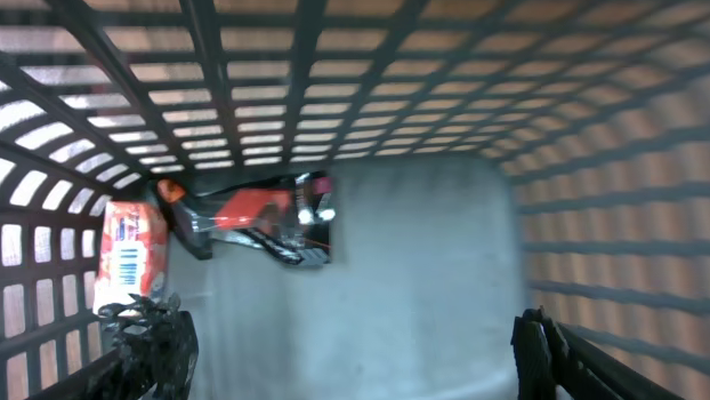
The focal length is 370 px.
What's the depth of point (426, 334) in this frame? 331 mm, roughly.
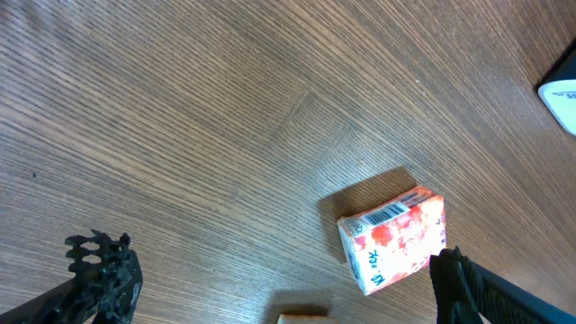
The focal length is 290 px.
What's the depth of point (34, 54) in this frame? 129 mm, roughly.
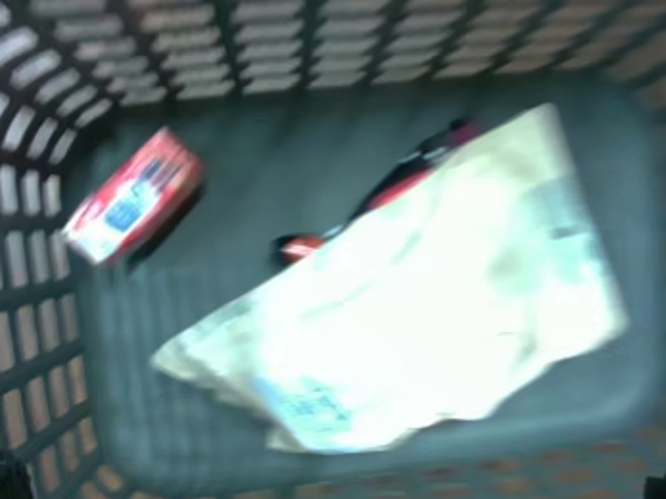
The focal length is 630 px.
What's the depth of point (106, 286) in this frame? 364 mm, roughly.
